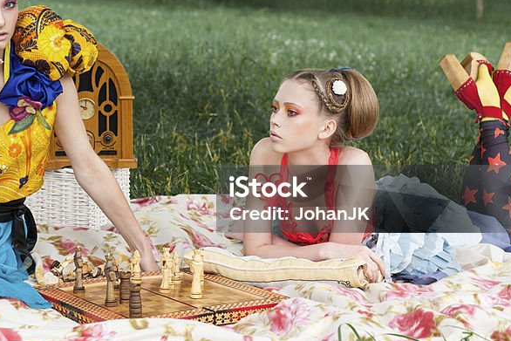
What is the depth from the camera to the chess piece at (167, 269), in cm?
347.9
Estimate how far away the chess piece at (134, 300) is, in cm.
318.4
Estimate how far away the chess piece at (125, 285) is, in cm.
330.1
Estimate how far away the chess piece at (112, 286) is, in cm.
334.4
